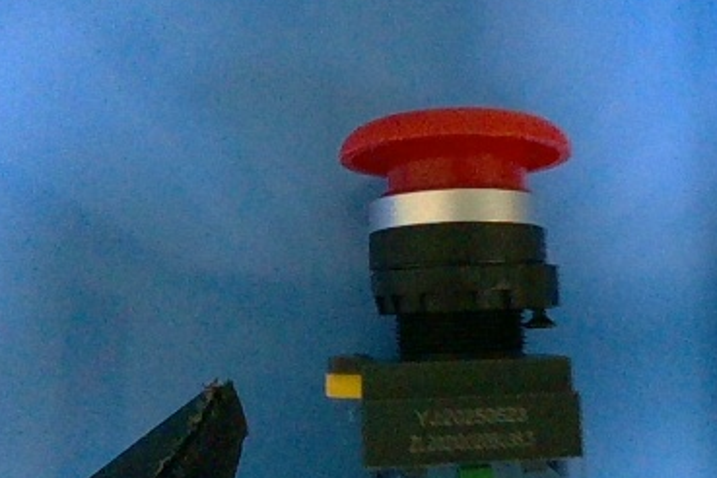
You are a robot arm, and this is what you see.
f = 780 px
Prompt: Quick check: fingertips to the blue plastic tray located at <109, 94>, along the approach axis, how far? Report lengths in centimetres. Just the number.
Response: 6.3

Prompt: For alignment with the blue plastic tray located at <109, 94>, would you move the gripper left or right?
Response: left

